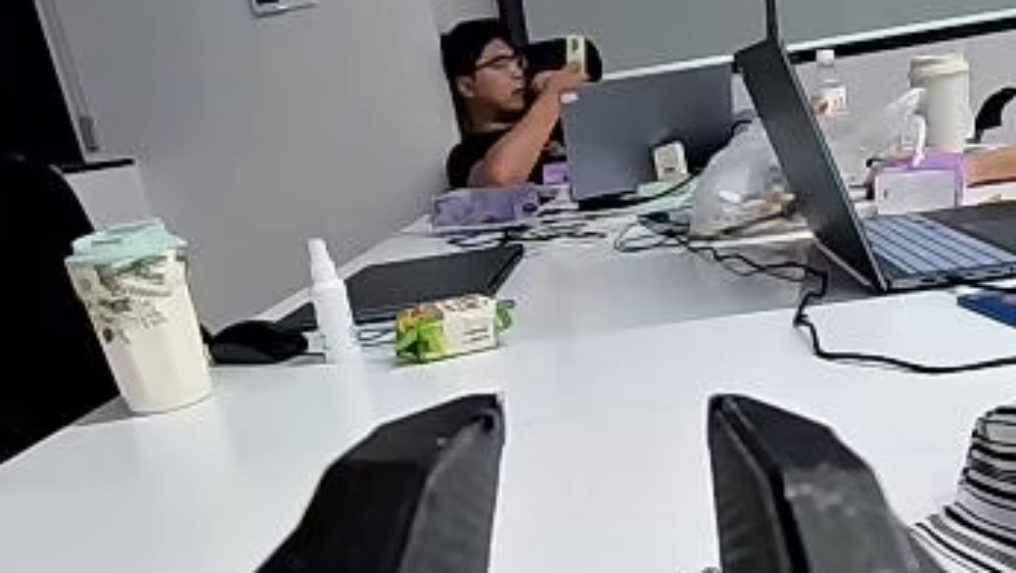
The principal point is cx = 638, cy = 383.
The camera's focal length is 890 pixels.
pos of the cup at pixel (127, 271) relative to cam, x right, y down, z forward, in millimetres
Answer: (-378, -82, 671)
Using a camera-centered coordinate system with x right, y down, z forward, where is the laptop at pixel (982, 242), in millimetres?
Answer: (340, -134, 857)
